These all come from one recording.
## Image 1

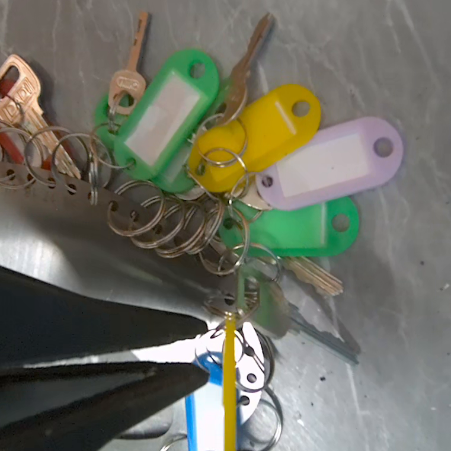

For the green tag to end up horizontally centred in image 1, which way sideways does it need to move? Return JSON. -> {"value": "right"}
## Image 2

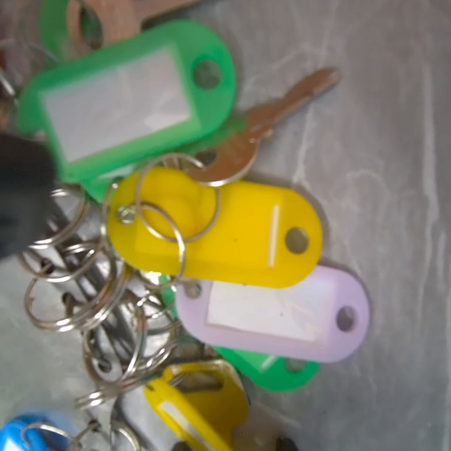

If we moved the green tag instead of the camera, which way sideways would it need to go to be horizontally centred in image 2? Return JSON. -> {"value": "right"}
